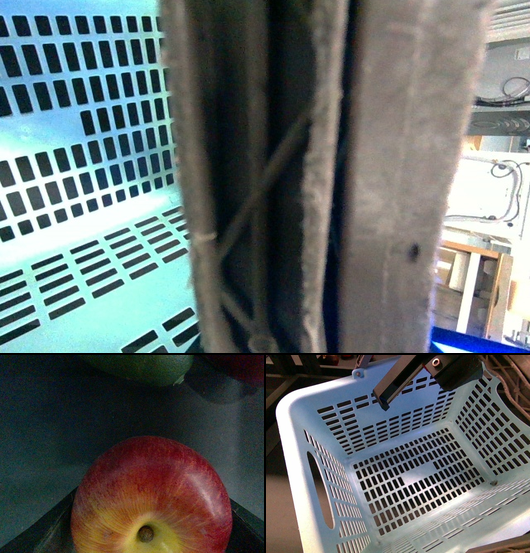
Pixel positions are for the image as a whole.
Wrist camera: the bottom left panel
I want to know the distance between the gripper fingertips and the apple at (152,495). Roughly is fine.

The straight-line distance between the gripper tips and the apple at (152,495) is 0.04 metres.

